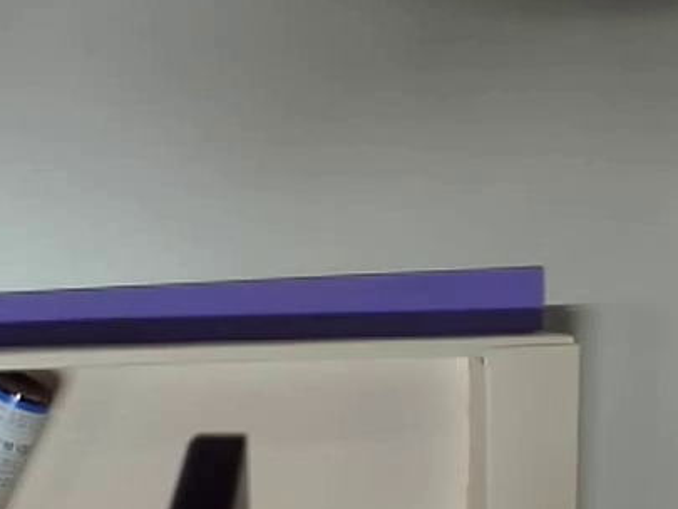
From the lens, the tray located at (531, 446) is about 46 cm away.
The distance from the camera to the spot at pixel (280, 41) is 46 cm.
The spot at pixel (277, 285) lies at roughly 47 cm from the camera.
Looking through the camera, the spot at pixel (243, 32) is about 46 cm away.
